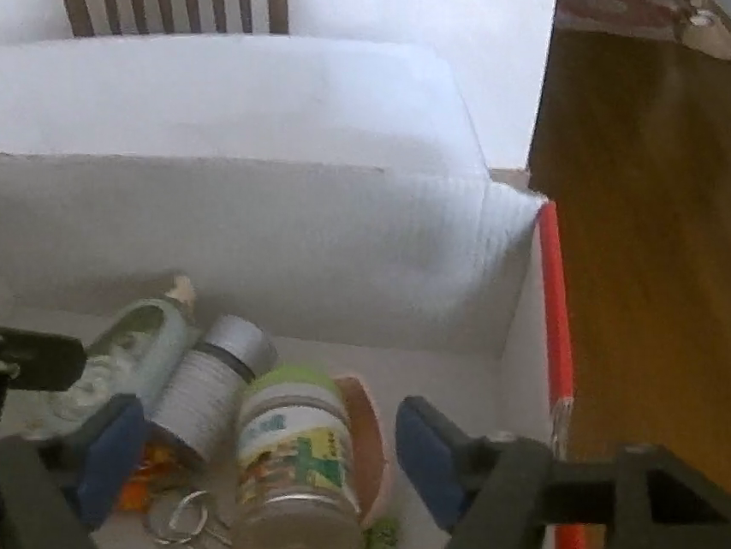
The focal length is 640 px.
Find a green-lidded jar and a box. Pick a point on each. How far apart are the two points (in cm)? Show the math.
Green-lidded jar: at (298, 530), depth ≈ 19.4 cm
Box: at (413, 283), depth ≈ 28.3 cm
Offset across the image ≈ 9.5 cm
Depth offset = 28.3 - 19.4 = 8.9 cm
Straight-line distance = √(offset across the image² + depth offset²) = √(9.5² + 8.9²) = 13.0 cm
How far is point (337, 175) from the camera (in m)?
0.254
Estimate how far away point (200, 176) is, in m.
0.269
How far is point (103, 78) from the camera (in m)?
0.535
